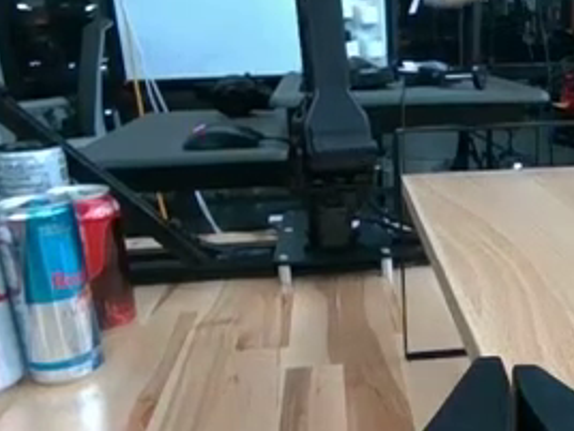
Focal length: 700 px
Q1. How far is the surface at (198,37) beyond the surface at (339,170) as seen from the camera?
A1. Roughly 255.7 cm.

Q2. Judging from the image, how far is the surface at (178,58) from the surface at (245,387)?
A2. approx 290.6 cm

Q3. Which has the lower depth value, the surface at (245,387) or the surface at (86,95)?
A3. Should be the surface at (245,387).

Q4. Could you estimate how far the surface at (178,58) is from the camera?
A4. About 329.3 cm from the camera.

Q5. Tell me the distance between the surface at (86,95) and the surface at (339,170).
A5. Best guess: 250.1 cm.

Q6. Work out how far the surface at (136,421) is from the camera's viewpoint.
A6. The camera is 50.2 cm from the surface at (136,421).

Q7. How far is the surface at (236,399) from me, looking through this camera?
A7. Approximately 51.4 cm.

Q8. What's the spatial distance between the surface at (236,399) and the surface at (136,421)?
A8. The distance is about 6.7 cm.

